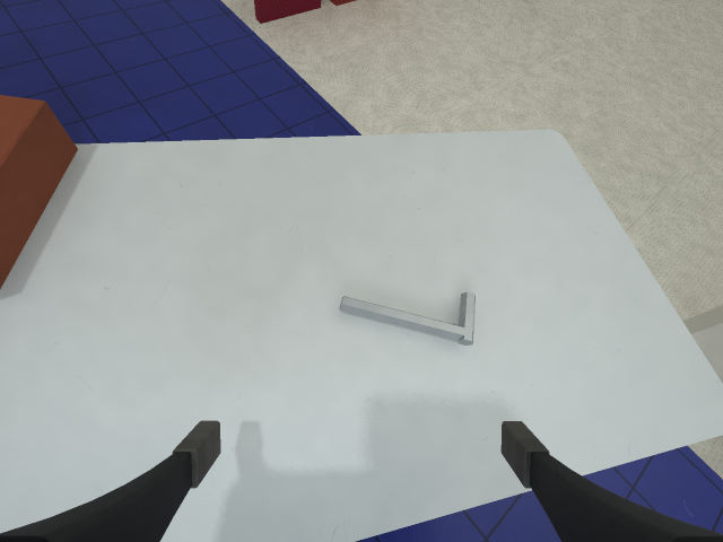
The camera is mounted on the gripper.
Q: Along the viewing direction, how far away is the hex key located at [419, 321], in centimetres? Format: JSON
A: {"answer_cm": 19.8}
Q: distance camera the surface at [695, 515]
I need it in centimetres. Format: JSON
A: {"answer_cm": 17.9}
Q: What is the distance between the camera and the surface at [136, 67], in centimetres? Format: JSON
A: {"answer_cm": 27.3}
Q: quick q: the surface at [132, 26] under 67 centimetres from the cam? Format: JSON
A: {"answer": true}
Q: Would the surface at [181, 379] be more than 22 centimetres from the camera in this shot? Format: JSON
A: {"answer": false}
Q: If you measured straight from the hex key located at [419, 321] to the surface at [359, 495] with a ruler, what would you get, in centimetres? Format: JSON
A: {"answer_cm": 8.6}
